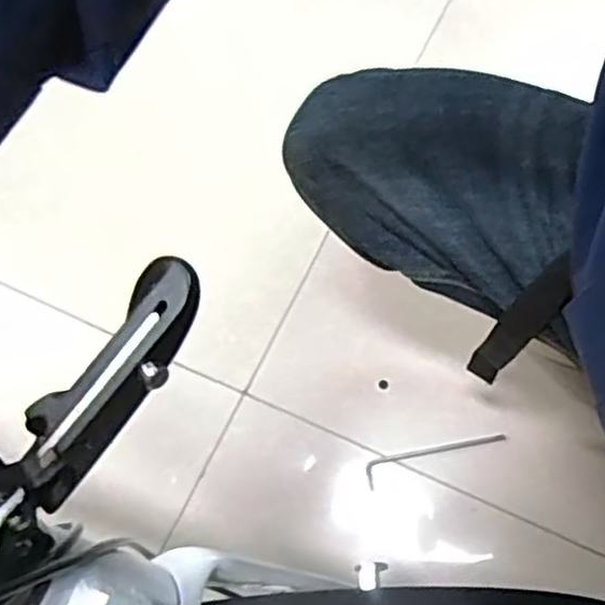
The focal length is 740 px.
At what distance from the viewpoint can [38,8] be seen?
0.968ft

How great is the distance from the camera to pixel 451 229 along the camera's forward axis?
0.58m

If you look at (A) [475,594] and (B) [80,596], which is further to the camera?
(A) [475,594]

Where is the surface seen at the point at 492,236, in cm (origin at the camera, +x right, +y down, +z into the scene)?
(15.1, -5.2, 56.6)

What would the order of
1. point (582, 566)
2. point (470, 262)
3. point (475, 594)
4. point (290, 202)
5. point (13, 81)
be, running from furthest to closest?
point (290, 202) → point (582, 566) → point (470, 262) → point (475, 594) → point (13, 81)

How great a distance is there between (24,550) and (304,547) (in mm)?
597

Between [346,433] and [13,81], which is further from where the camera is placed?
[346,433]

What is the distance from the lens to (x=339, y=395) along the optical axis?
0.91 meters

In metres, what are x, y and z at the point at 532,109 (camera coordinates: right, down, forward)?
(0.183, -0.152, 0.568)

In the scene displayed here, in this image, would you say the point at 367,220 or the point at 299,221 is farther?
the point at 299,221

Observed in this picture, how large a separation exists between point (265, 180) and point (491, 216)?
1.612 ft

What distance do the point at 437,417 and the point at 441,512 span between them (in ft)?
0.38

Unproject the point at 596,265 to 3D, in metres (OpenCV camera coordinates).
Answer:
(0.136, -0.017, 0.324)

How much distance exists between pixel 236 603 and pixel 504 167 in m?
0.36

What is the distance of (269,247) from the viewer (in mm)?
983

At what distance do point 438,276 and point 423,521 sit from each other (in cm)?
35.1

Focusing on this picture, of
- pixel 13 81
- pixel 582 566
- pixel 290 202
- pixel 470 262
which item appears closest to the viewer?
pixel 13 81

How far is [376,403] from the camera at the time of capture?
35.21 inches

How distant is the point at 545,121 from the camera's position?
0.56 meters

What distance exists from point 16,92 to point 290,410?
63.7cm

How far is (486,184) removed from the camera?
563mm

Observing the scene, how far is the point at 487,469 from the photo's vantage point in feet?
2.77

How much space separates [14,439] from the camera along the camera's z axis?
0.98 metres
